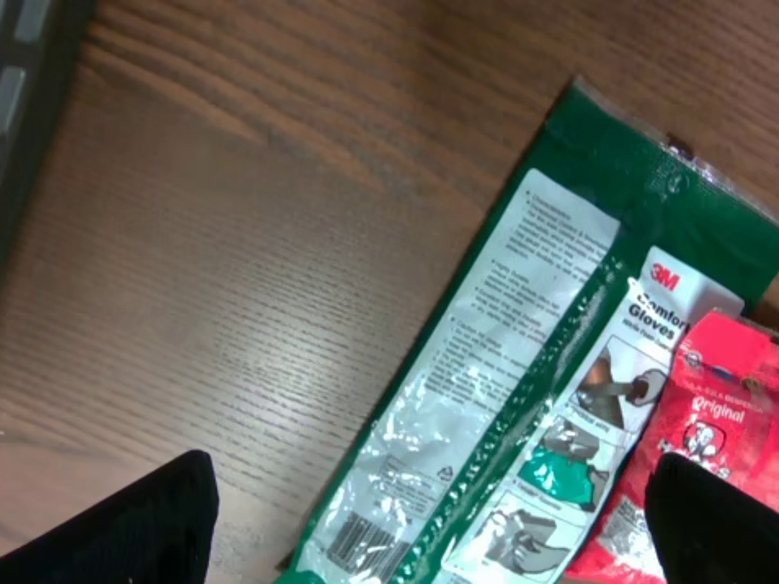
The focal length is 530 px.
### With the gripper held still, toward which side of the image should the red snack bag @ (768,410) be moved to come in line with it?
Left.

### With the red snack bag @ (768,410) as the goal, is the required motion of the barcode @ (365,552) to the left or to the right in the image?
Right.

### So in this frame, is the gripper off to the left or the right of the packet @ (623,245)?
Left.

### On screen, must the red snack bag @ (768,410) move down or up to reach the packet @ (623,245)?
Up.

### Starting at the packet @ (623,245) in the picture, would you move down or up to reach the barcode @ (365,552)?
Down.

